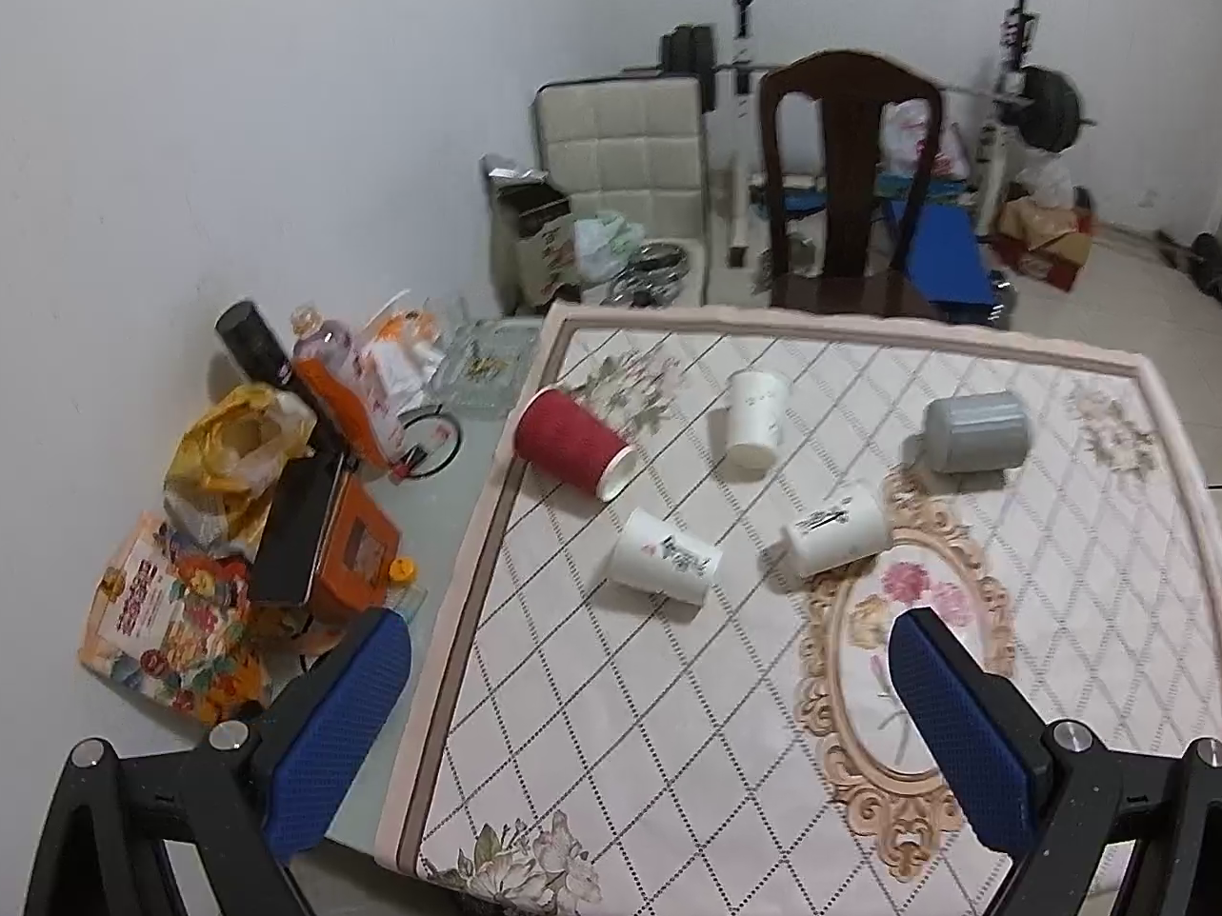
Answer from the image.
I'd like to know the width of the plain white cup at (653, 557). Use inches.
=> Approximately 2.4 inches.
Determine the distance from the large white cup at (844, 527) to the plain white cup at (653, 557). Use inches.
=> Approximately 6.6 inches.
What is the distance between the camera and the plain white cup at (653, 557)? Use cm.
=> Approximately 48.9 centimeters.
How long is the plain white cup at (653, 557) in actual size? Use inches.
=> Approximately 3.5 inches.
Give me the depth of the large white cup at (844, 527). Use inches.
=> Approximately 19.2 inches.
